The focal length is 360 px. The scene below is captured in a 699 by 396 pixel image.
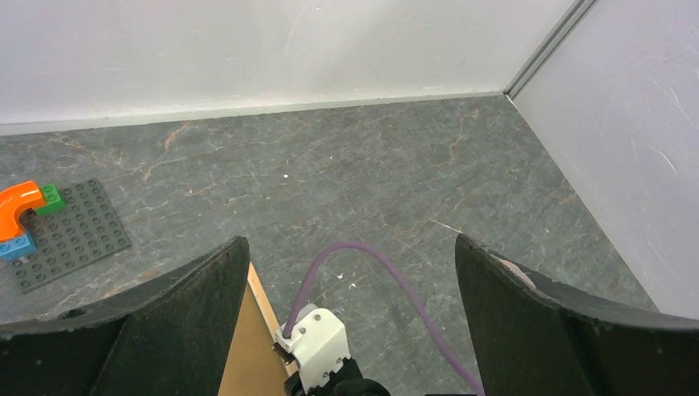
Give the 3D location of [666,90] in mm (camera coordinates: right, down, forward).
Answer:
(585, -205, 664)

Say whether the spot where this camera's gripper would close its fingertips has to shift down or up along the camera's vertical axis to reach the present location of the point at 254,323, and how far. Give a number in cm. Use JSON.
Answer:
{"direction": "down", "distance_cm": 15.4}

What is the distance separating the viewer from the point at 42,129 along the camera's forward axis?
562 millimetres

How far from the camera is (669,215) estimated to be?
0.69 metres

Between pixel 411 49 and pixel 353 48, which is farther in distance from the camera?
pixel 411 49

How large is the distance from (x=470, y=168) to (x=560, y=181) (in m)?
0.23

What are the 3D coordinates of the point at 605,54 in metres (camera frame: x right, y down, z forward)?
(0.530, -0.307, 0.748)

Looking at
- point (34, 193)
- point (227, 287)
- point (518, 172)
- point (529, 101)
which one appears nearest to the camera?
point (227, 287)

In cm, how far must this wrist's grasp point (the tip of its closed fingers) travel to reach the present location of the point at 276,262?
42.5

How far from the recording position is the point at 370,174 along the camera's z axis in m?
0.68

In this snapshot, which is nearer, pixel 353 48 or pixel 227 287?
pixel 227 287

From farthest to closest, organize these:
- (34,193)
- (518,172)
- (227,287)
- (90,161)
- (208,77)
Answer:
1. (518,172)
2. (208,77)
3. (90,161)
4. (34,193)
5. (227,287)

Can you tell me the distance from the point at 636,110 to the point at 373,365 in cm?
71.4

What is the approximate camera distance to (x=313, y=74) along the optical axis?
2.280 ft

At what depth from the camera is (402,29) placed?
0.68m

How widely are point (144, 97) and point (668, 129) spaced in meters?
0.96

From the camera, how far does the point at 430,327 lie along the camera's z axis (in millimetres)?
552

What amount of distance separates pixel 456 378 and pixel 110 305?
21.71 inches

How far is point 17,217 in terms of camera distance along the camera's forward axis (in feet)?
1.49

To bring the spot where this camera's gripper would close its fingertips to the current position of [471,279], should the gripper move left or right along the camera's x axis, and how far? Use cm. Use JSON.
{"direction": "right", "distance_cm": 4.3}

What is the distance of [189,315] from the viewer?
0.10m

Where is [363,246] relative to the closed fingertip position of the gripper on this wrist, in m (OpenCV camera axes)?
(0.015, 0.060, 0.446)

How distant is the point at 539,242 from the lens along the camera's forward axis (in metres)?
0.71

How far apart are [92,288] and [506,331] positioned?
54.4 cm

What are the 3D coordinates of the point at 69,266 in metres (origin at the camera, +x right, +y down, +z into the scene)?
(-0.378, 0.089, 0.467)

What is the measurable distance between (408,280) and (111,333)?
553 millimetres

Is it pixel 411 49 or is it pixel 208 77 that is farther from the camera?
pixel 411 49
